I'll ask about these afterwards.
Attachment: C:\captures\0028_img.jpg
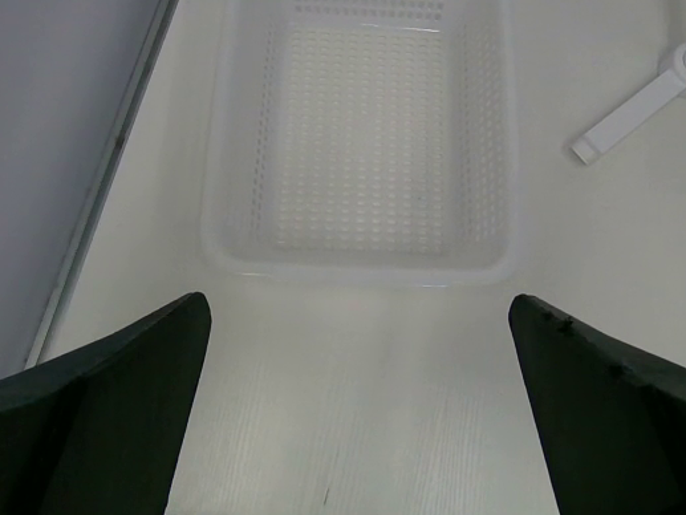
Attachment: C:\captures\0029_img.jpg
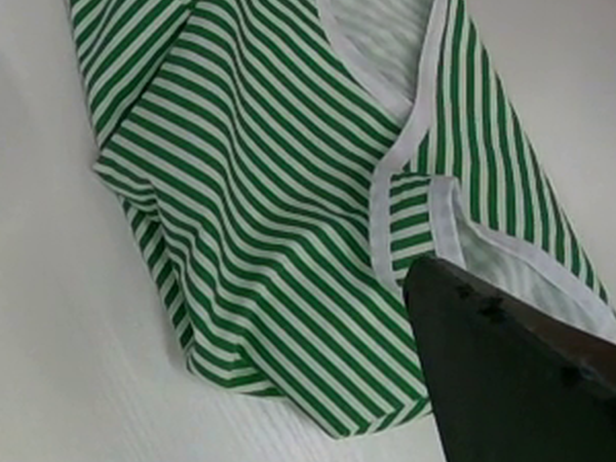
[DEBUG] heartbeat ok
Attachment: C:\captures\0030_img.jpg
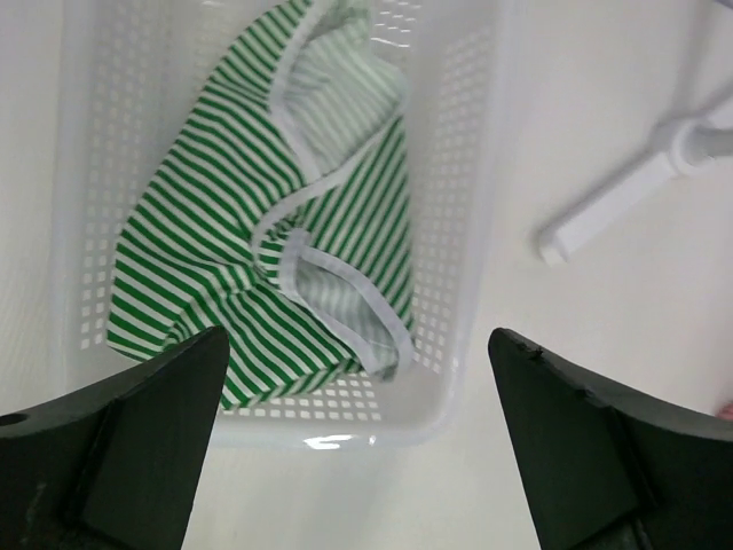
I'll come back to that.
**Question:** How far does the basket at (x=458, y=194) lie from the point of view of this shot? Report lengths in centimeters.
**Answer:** 31.9 centimeters

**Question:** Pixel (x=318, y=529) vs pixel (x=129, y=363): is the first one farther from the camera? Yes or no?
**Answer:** yes

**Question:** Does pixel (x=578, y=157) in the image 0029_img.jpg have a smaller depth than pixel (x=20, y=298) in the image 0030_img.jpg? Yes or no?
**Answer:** no

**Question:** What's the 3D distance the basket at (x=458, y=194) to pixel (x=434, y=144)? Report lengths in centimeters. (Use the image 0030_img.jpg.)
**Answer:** 5.8 centimeters

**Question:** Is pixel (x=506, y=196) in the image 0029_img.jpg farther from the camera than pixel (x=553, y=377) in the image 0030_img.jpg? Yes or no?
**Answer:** yes

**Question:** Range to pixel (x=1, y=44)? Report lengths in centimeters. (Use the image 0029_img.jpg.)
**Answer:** 43.6 centimeters

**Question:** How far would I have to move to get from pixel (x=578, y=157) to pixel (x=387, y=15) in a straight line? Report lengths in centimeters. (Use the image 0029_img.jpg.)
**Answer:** 14.8 centimeters

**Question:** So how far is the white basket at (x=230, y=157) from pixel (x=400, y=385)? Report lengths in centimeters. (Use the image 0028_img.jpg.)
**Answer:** 26.2 centimeters

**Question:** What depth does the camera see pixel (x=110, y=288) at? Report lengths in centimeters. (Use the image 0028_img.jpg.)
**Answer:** 51.6 centimeters

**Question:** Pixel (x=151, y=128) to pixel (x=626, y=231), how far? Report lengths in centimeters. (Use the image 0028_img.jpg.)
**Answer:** 51.6 centimeters

